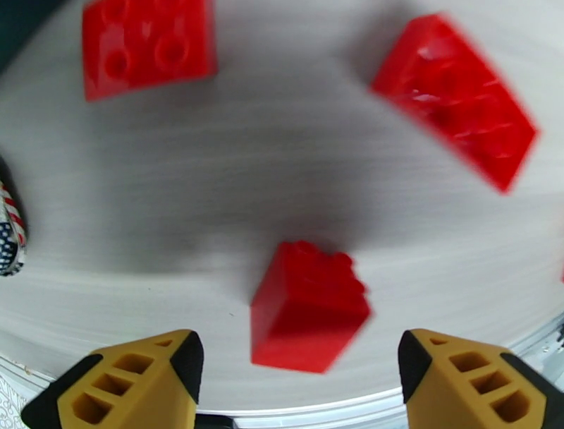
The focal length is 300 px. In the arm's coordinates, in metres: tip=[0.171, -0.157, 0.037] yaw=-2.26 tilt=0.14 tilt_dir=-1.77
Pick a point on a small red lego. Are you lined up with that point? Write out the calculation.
Small red lego: pixel (307, 317)
Where the gripper would land: (297, 346)
Gap right in the picture: about 0.003 m
Gap up in the picture: about 0.014 m
Picture right, in the arm's axes = (cos(yaw), sin(yaw)) = (cos(-2.26), sin(-2.26)) = (-0.636, -0.772)
Picture up, in the arm's axes = (-sin(yaw), cos(yaw)) = (0.772, -0.636)
Move = gap right * picture right + gap up * picture up = 0.003 * (-0.636, -0.772) + 0.014 * (0.772, -0.636) = (0.009, -0.011) m
Goal = tip + move = (0.171, -0.157) + (0.009, -0.011) = (0.180, -0.168) m
Distance to move = sqrt(0.009^2 + (-0.011)^2) = 0.014 m
Lined up (within 0.02 m)? 0.014 < 0.02, so yes
